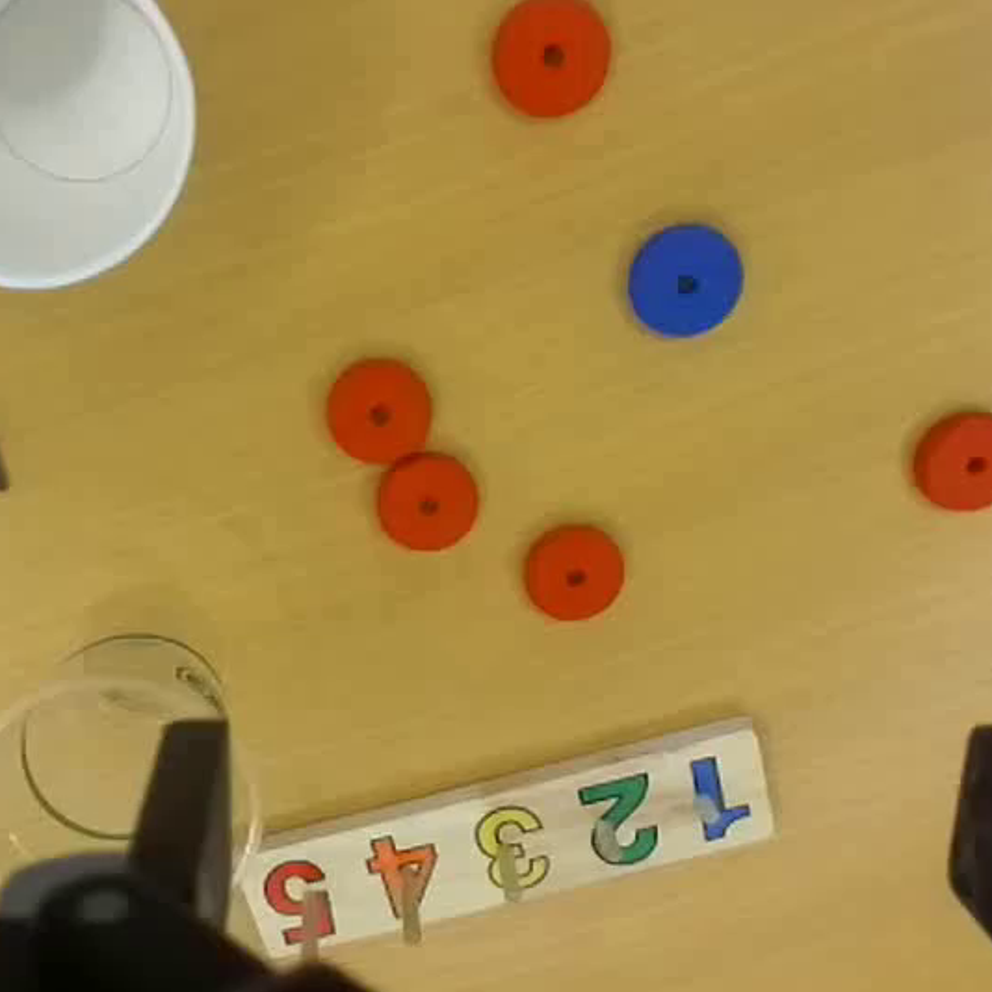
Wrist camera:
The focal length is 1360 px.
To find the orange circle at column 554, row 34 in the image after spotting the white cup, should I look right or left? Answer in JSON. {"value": "right"}
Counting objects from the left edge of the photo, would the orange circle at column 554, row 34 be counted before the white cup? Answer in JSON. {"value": "no"}
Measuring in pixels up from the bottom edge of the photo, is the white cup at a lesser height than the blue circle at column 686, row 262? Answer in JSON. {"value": "no"}
